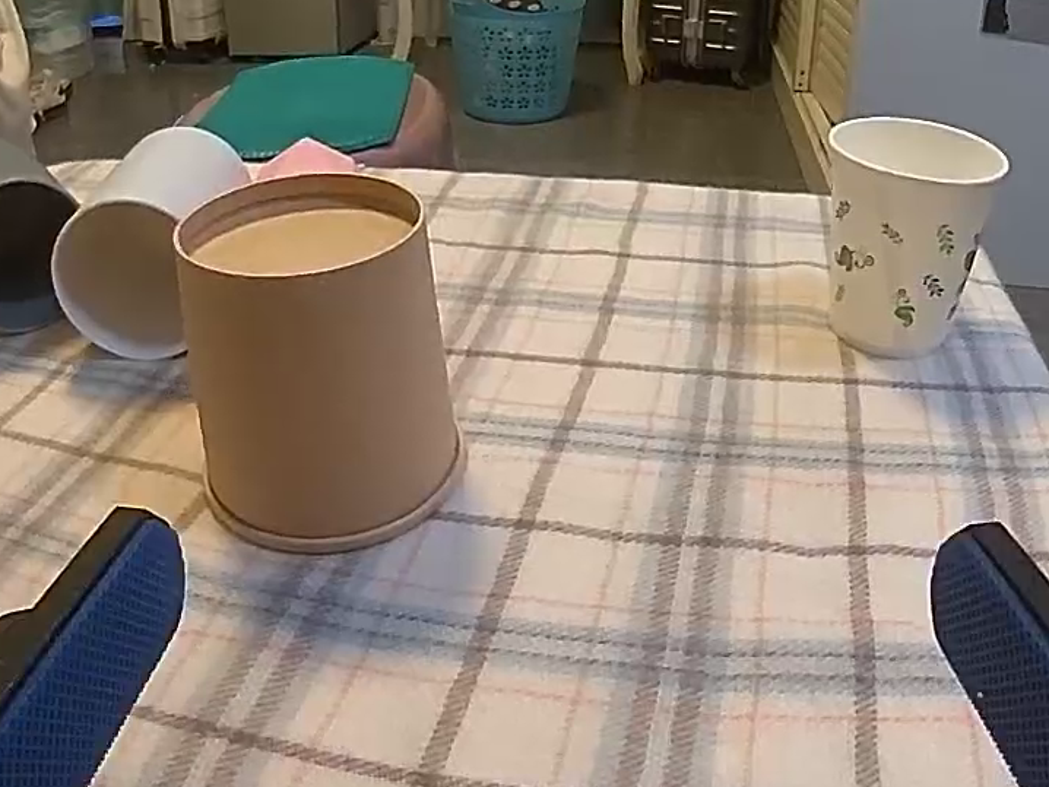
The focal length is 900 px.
the brown paper cup @ x=307, y=276 width, estimated:
0.074 meters
the brown paper cup @ x=307, y=276 overall length:
0.114 meters
the brown paper cup @ x=307, y=276 observed depth:
0.220 meters
